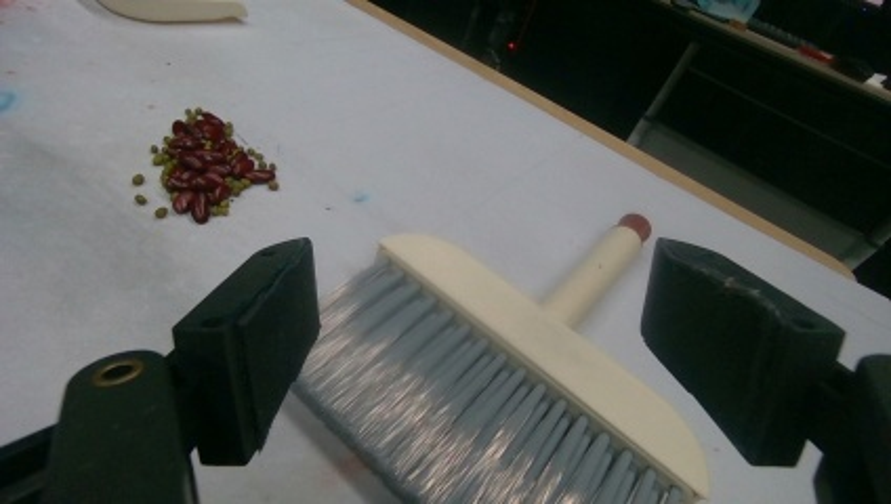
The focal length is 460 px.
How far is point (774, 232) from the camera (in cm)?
45.1
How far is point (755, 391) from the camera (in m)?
0.072
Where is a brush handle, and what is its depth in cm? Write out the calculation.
Position in the image: (576, 295)
Edges: (587, 257), (614, 280)
Size in pixels = √((614 − 587)² + (280 − 257)²) = 35 px
Physical size ≈ 2.0 cm
Distance = focal length × physical size ÷ size in pixels = 460 × 2.0 ÷ 35 = 26.3 cm
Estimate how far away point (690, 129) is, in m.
1.496
